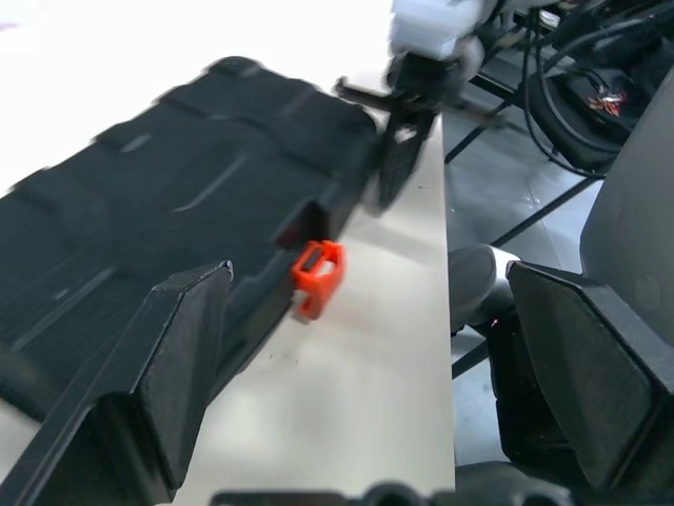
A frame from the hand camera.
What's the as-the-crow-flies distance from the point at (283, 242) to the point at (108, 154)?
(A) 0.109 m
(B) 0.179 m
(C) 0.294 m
(A) 0.109 m
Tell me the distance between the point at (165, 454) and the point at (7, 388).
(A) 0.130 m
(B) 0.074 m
(A) 0.130 m
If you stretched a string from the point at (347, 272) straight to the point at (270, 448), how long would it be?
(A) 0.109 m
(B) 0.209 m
(A) 0.109 m
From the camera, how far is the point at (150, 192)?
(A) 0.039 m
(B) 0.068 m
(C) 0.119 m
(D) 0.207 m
(D) 0.207 m
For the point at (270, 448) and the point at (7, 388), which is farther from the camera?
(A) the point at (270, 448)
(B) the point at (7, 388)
(A) the point at (270, 448)
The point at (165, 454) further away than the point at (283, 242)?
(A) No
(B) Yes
(A) No
